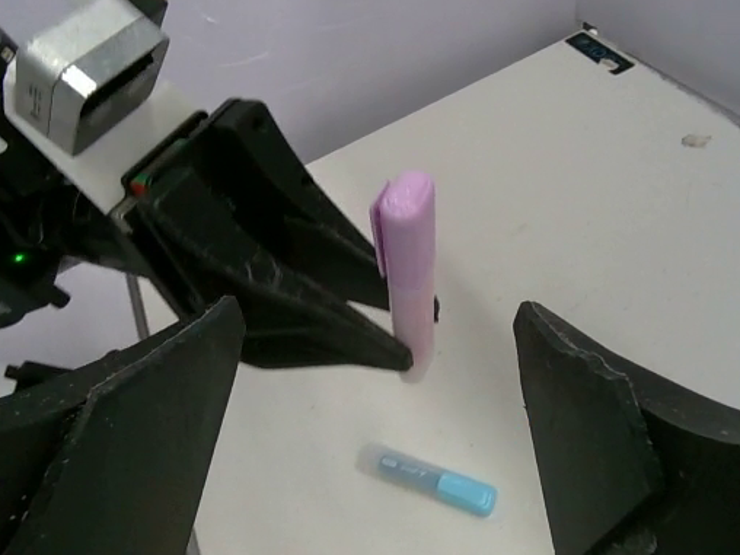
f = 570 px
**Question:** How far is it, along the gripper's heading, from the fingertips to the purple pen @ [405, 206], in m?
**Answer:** 0.043 m or so.

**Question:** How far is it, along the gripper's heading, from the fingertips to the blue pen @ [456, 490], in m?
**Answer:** 0.059 m or so.

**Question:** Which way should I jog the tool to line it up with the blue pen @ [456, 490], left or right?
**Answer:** Easy: right.

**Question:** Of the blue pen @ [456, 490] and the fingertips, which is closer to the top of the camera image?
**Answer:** The fingertips are nearer the top of the camera image than the blue pen @ [456, 490].

